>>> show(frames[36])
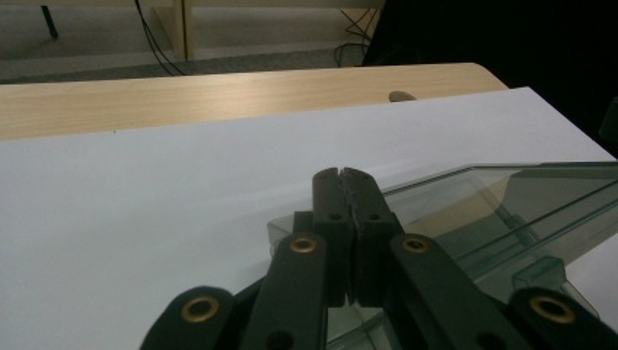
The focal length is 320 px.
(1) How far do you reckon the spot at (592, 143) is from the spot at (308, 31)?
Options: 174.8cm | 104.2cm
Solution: 174.8cm
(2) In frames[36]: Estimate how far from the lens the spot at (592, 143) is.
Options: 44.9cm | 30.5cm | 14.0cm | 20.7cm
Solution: 44.9cm
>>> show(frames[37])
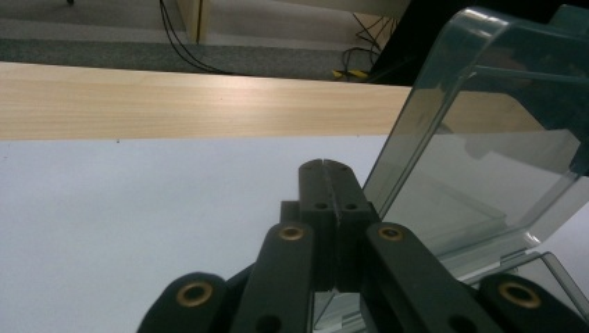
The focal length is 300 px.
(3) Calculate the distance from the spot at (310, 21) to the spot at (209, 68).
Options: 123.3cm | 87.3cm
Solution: 87.3cm
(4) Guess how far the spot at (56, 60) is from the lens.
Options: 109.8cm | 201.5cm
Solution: 109.8cm
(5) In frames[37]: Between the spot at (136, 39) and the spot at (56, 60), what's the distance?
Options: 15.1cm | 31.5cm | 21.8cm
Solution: 31.5cm
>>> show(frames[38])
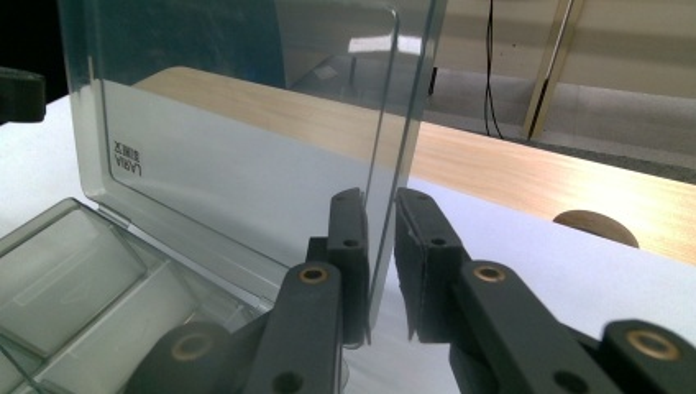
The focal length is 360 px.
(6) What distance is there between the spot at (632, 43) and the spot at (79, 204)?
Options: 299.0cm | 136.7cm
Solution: 136.7cm
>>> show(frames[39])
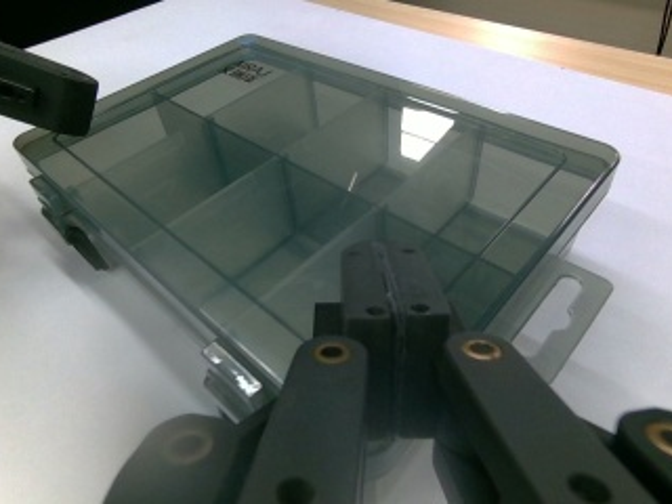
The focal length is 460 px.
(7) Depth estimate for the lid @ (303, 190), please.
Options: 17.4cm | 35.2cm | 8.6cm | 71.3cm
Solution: 17.4cm
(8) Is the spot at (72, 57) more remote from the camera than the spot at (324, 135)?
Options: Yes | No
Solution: Yes
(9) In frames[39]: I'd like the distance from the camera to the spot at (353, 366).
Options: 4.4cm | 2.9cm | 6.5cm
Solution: 6.5cm
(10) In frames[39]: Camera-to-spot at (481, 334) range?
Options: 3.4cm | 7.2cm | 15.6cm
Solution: 7.2cm
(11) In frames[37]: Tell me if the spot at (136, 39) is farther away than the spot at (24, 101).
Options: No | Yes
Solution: Yes
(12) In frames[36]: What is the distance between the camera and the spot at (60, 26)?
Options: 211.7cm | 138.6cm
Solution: 138.6cm
